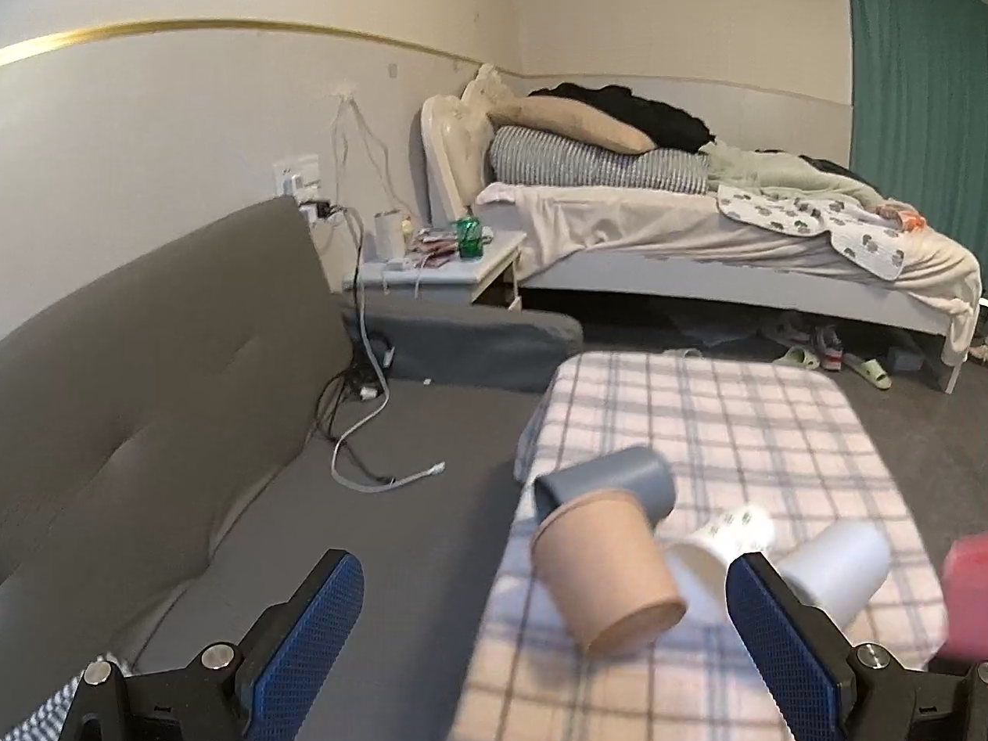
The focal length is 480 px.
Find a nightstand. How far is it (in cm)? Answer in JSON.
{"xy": [463, 281], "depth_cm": 114.6}
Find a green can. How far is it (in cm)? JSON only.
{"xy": [467, 228], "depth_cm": 116.9}
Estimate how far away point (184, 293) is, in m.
0.592
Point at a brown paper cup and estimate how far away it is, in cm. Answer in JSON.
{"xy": [598, 559], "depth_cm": 29.0}
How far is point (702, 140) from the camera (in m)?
1.630
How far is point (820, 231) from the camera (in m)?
1.331
